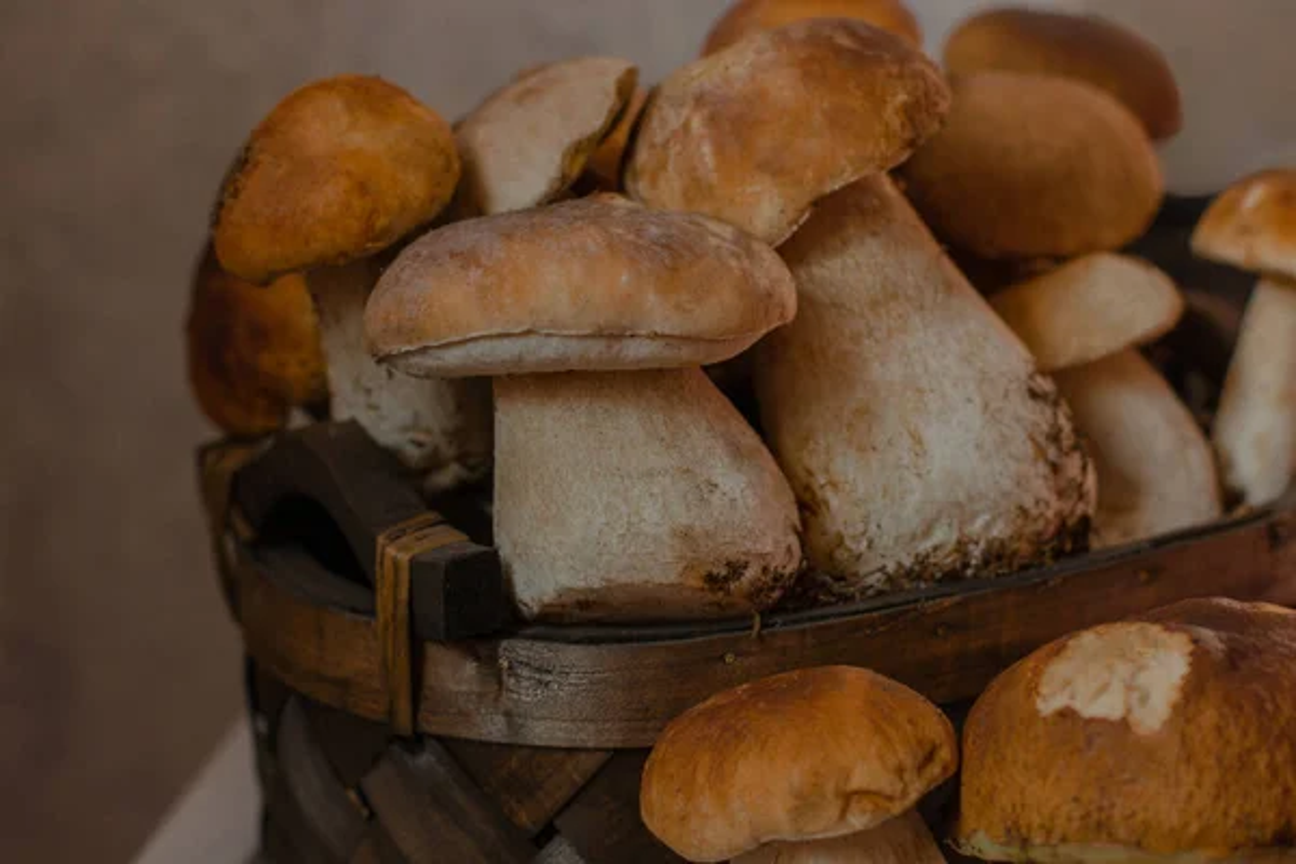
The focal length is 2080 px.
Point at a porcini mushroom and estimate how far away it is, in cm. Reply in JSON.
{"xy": [610, 402], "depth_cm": 48.7}
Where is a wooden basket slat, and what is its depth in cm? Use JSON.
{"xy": [528, 776], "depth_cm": 48.3}
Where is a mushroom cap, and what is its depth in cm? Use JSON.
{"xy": [577, 294], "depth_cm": 44.2}
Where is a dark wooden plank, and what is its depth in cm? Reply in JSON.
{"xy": [370, 517], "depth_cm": 51.0}
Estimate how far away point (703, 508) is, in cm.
48.9
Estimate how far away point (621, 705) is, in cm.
47.0
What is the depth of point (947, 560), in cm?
52.4
